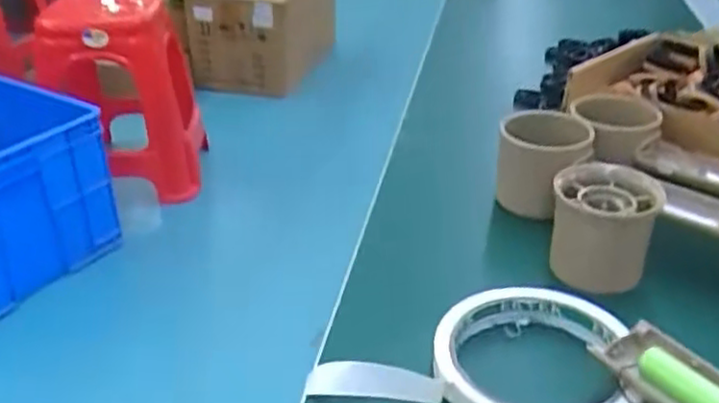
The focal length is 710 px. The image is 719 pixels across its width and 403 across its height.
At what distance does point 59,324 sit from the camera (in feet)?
5.095

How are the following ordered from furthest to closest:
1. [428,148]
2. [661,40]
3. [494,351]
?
[428,148], [661,40], [494,351]

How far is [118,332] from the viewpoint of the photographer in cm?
163.3

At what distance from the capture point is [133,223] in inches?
65.44

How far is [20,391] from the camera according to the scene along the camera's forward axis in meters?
1.538

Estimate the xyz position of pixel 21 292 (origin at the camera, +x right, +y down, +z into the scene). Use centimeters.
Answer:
(-69.2, 18.6, 145.4)

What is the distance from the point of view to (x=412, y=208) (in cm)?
169.9

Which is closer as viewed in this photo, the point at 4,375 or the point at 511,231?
the point at 511,231

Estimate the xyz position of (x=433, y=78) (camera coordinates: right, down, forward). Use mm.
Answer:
(139, -230, 1322)

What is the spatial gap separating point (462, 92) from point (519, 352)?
1053 mm

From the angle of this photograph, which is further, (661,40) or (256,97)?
(256,97)

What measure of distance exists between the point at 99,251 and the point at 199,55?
0.749 metres

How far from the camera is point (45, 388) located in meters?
1.582

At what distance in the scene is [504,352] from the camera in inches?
14.46

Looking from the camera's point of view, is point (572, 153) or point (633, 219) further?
point (572, 153)

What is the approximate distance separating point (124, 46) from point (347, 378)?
1.238 m

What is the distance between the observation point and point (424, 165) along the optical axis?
1551mm

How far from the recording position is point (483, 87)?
137.5 cm

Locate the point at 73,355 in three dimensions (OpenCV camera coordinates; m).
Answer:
(-0.641, 0.346, 1.593)

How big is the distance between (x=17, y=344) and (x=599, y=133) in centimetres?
140.9

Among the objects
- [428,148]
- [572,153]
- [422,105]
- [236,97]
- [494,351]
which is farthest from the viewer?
[236,97]

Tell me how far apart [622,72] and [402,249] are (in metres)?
1.242

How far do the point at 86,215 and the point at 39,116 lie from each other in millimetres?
219
